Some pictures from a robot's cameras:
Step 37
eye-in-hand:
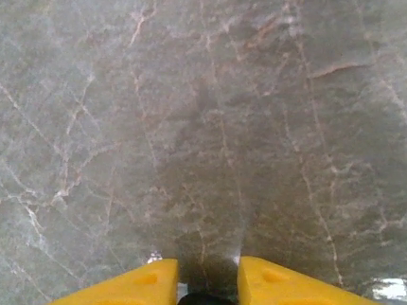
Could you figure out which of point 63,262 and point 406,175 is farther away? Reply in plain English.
Point 63,262 is deeper.
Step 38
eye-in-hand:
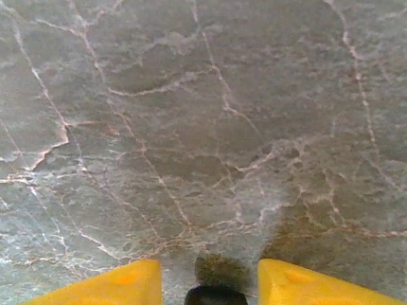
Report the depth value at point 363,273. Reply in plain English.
8.5 cm or so.
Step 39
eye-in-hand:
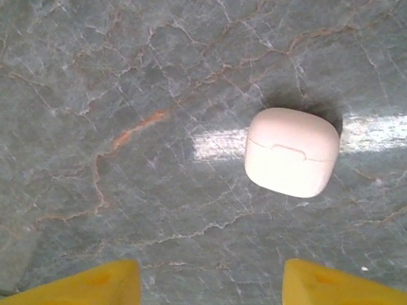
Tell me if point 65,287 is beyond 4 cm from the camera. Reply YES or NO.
YES
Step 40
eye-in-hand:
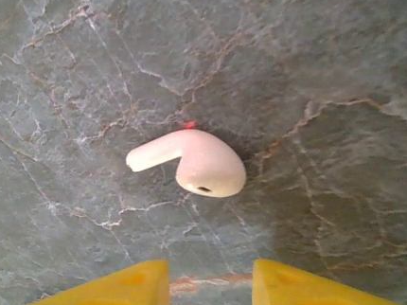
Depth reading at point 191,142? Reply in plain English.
Somewhere near 8.8 cm.
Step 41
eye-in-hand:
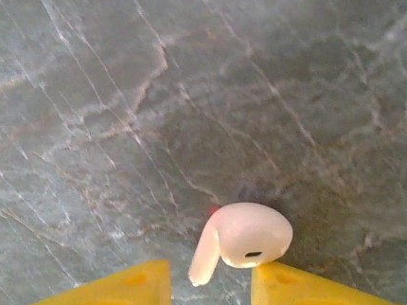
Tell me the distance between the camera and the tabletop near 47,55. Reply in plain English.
The camera is 8.7 cm from the tabletop near 47,55.
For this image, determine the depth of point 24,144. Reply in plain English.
Around 10.8 cm.
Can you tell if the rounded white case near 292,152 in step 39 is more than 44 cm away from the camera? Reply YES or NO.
NO
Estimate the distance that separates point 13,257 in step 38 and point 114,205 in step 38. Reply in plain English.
I'd say 4.7 cm.
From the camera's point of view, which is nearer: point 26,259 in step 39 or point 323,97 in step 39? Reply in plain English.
Point 323,97 in step 39 is closer.
